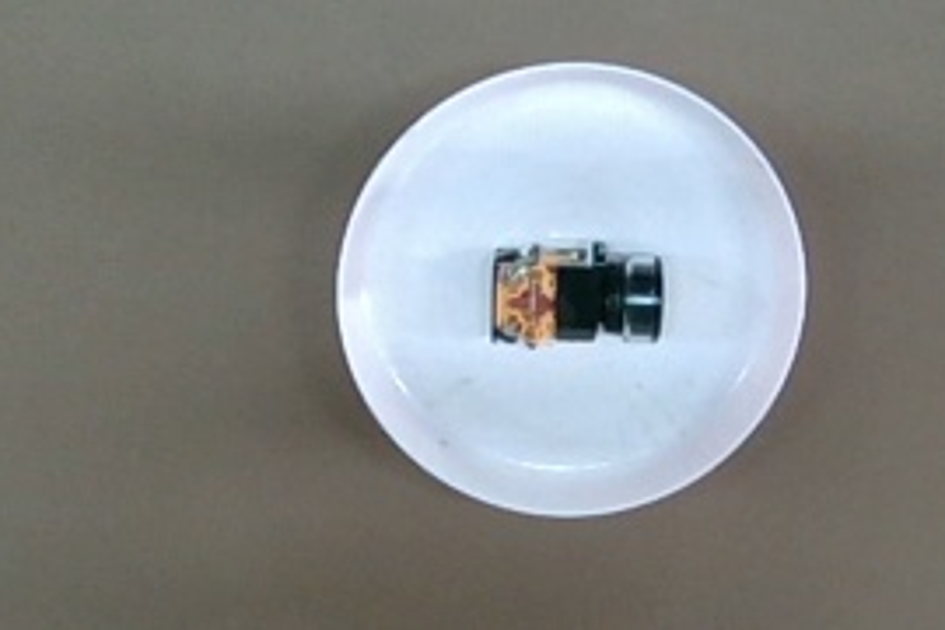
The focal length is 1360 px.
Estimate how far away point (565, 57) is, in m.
0.524
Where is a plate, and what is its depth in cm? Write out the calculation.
Pixel: (460, 421)
Edges: (337, 290), (806, 290)
Apparent size = 806 − 337 = 469 px
Physical size ≈ 18.6 cm
Depth = focal length × physical size / apparent size = 1360 × 18.6 / 469 = 53.9 cm
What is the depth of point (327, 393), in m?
0.558
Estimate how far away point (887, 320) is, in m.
0.562
